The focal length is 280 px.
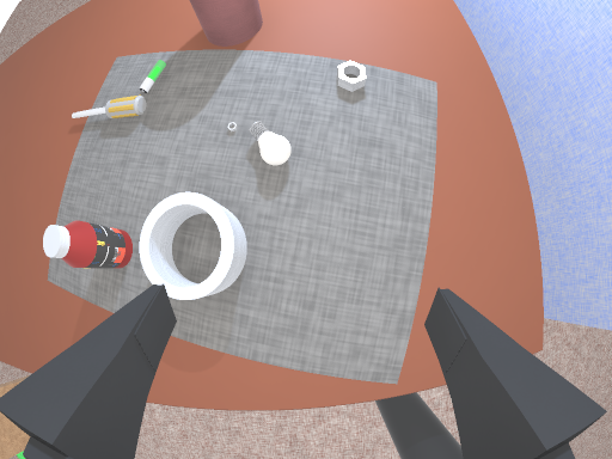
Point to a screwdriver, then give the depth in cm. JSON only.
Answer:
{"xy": [117, 108], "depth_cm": 28.8}

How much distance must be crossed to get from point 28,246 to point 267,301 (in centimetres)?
40.8

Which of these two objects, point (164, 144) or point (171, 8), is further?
point (171, 8)

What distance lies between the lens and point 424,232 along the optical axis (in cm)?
28.3

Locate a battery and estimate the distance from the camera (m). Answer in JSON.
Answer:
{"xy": [152, 77], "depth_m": 0.307}

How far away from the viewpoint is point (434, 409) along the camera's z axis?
1080 mm

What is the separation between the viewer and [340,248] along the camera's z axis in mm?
284

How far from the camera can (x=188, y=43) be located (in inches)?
12.83

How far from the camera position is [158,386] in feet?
0.886

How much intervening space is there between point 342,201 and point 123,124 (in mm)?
307

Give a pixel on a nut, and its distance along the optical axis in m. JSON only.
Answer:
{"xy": [354, 71], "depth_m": 0.301}

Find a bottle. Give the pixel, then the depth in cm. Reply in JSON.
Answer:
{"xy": [89, 245], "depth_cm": 21.5}

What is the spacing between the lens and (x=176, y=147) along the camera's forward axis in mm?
304

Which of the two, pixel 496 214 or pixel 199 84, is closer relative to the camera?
pixel 496 214

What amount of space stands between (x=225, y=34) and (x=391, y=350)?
42.7 centimetres

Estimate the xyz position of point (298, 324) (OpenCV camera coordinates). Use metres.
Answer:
(-0.008, 0.096, 0.276)

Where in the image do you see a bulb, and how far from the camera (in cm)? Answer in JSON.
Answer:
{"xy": [270, 145], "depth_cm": 26.6}

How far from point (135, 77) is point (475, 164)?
1.560 feet

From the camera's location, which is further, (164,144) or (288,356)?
(164,144)

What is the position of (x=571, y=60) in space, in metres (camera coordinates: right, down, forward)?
(0.413, -0.262, 0.242)

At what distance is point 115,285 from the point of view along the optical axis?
11.26 inches

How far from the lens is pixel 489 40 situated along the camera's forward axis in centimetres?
42.9
